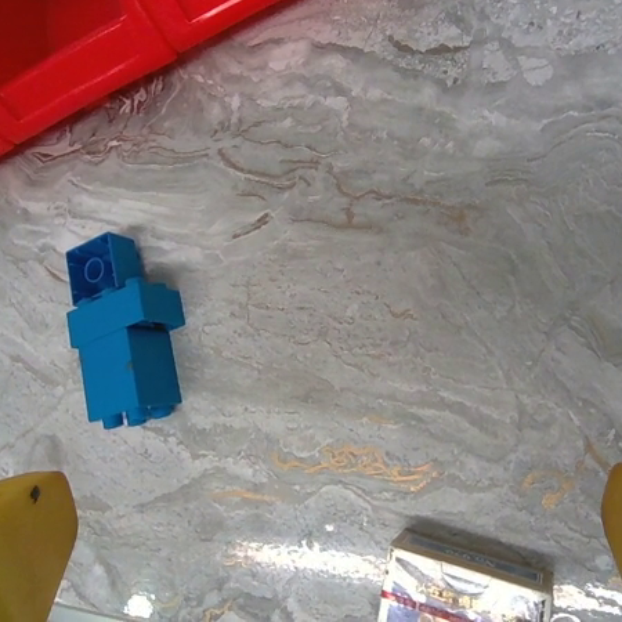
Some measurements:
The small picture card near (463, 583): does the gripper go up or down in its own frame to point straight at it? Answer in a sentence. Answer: Move the gripper down.
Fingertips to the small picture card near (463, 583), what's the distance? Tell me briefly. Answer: Roughly 13.2 cm.
